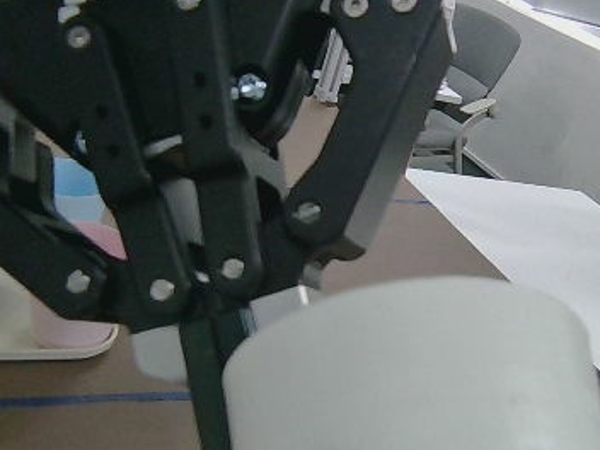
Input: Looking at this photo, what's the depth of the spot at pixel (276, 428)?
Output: ~12.2 centimetres
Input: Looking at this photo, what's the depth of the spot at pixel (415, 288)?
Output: ~11.3 centimetres
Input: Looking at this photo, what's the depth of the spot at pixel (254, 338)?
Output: ~13.0 centimetres
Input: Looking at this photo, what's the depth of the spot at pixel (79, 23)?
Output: ~18.5 centimetres
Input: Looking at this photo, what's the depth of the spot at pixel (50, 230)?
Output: ~18.3 centimetres
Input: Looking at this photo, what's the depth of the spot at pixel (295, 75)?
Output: ~18.2 centimetres
